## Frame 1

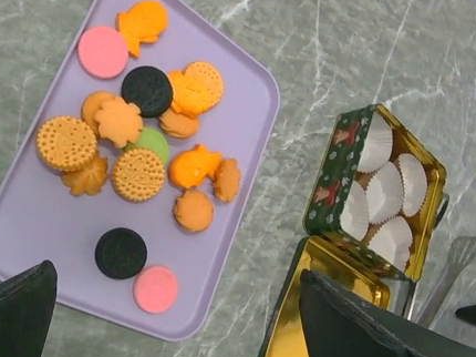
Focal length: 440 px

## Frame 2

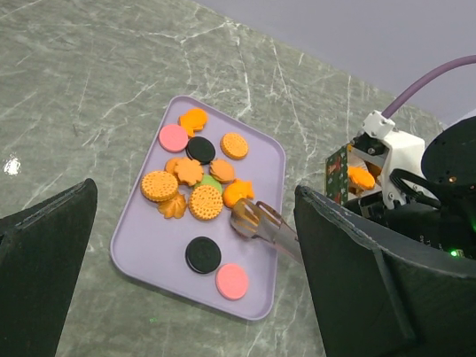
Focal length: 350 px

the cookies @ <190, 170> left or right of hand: left
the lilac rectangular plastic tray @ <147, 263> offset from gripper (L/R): 6.8 centimeters left
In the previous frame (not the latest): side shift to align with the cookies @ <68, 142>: 9.9 centimeters left
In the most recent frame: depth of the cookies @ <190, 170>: 48.4 centimeters
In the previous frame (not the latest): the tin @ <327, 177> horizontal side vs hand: right
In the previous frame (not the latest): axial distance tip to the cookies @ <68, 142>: 19.5 centimeters
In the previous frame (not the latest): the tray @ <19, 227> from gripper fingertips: 24.4 centimeters
